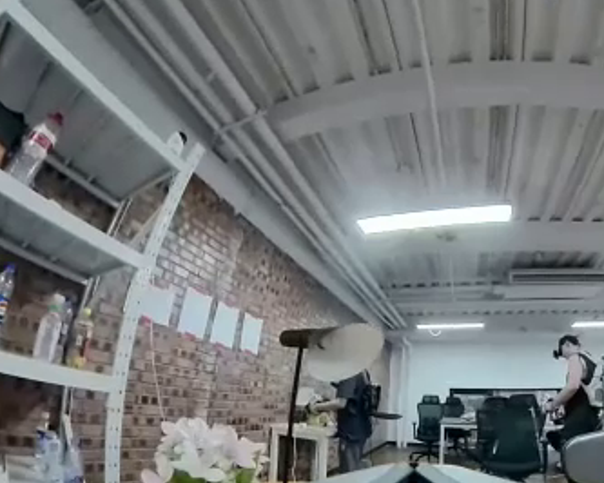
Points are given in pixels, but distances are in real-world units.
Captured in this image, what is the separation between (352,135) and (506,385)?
4531 millimetres

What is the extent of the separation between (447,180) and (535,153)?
0.797 metres

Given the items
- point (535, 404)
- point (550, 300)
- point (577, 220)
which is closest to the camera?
point (535, 404)

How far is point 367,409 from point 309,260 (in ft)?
5.658

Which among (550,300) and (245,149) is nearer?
(245,149)

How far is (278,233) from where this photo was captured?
274.1cm

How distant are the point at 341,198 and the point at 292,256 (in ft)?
2.486

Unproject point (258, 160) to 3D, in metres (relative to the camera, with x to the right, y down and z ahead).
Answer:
(-0.313, -0.564, 2.080)

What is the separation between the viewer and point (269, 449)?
2001 millimetres

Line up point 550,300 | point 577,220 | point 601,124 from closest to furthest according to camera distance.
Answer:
point 601,124
point 577,220
point 550,300

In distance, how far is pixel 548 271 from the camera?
2.480m

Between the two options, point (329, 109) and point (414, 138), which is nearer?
point (329, 109)

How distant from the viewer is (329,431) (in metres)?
1.963

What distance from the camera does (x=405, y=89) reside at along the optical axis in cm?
150.7

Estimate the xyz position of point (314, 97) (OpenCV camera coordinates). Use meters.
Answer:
(0.037, -0.966, 1.901)

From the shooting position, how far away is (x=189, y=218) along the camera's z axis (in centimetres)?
193.6

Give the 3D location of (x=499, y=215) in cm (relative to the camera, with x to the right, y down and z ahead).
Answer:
(131.0, -26.6, 160.2)

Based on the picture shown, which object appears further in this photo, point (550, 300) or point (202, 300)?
point (550, 300)

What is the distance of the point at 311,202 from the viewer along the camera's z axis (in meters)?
2.393

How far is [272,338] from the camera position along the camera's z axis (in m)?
2.407

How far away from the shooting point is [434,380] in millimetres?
4033

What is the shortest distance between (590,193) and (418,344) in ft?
12.603

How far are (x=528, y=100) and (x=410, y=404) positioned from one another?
4808mm
